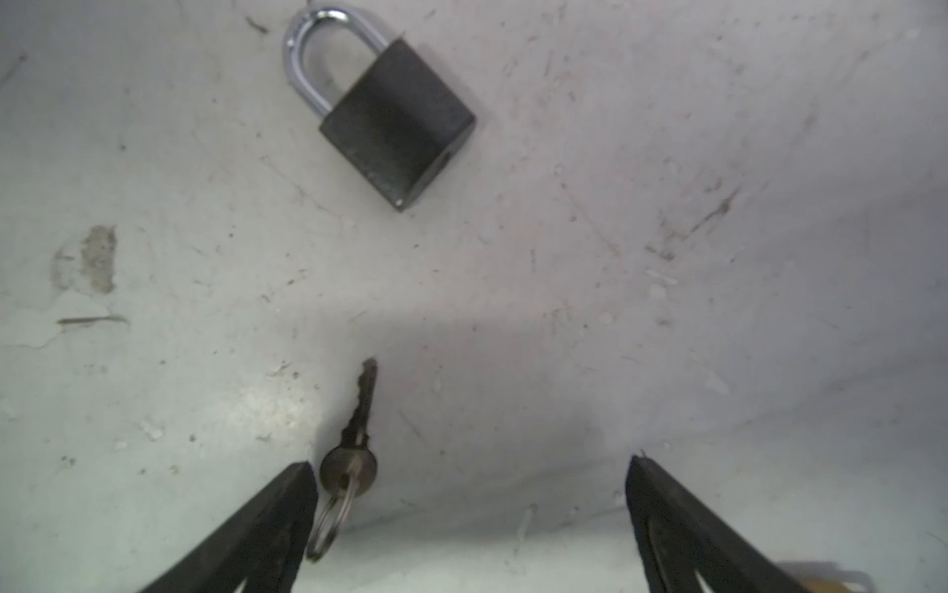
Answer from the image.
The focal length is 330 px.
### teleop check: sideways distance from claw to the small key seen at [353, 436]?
Left by 34 mm.

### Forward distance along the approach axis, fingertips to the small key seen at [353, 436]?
10 mm.

